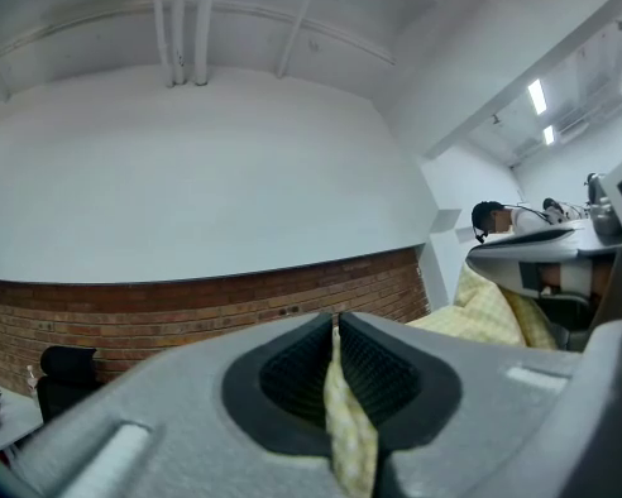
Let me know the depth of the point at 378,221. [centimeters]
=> roughly 126.4 centimeters
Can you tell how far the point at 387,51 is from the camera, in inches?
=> roughly 46.8 inches
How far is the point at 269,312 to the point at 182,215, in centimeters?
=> roughly 67.6 centimeters
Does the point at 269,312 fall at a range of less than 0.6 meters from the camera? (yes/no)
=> no
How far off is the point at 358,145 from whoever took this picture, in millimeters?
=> roughly 1388 millimeters
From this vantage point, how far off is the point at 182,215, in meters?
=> roughly 0.869 meters
